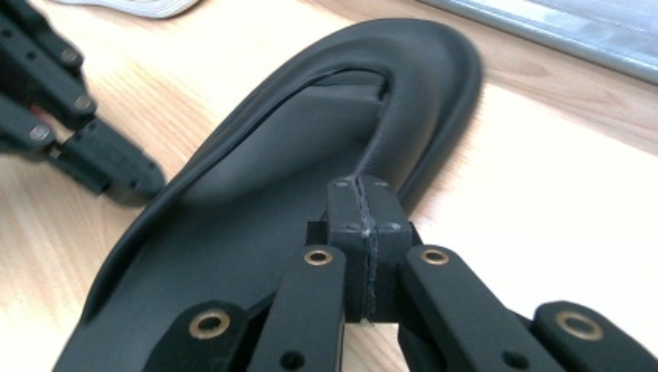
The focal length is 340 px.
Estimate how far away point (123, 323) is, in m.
0.163
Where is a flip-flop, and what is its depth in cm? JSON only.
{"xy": [359, 110], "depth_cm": 18.5}
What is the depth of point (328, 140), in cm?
18.3
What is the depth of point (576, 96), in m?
0.174
